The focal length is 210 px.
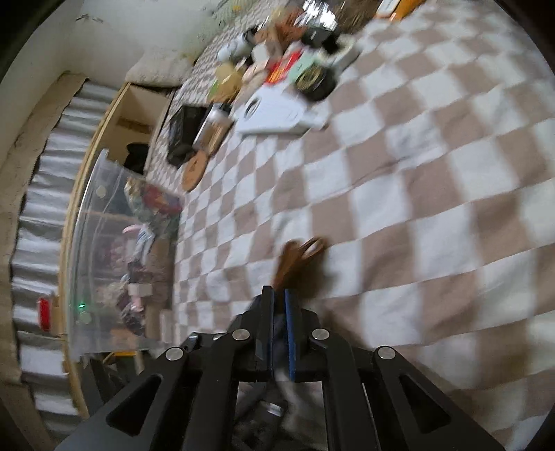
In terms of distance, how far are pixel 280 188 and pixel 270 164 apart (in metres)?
0.043

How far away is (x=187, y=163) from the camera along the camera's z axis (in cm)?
46.2

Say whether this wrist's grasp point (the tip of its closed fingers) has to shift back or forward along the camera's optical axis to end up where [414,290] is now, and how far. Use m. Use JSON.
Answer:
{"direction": "back", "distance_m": 0.024}

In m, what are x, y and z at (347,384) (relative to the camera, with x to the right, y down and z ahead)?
(0.021, 0.045, 0.052)

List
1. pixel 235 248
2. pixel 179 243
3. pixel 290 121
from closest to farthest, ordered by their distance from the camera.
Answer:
1. pixel 290 121
2. pixel 235 248
3. pixel 179 243

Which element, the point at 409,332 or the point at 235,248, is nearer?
the point at 409,332

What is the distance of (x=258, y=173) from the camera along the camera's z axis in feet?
0.797

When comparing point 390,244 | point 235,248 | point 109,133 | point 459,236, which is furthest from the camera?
point 109,133

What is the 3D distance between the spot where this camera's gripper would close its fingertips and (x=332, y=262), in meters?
0.048

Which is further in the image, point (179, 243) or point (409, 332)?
point (179, 243)

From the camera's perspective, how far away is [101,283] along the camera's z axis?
25.4cm

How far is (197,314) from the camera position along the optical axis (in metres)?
0.278

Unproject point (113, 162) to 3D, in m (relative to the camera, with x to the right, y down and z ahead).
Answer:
(-0.306, -0.140, 0.290)

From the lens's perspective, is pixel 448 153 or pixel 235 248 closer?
pixel 448 153

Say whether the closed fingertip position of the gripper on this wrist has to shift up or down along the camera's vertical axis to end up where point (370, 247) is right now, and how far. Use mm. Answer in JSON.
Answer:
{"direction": "up", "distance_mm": 30}

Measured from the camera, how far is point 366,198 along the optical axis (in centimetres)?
14.0

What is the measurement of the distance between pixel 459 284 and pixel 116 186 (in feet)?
1.509

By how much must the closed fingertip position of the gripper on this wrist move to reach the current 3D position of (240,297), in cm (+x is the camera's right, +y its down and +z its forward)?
(-4.2, 2.6, 9.2)

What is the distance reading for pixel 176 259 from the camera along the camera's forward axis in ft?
1.238

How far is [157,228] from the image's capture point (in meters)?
0.363

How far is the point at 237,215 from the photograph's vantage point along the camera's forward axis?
260 millimetres

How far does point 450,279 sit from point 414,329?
36 mm

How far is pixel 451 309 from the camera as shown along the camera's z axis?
8.6 centimetres

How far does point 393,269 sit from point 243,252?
15.5 centimetres

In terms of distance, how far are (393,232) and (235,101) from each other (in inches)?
15.91

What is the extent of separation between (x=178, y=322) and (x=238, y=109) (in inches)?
15.86

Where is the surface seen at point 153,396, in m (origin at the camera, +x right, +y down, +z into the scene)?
(-0.043, 0.054, 0.048)
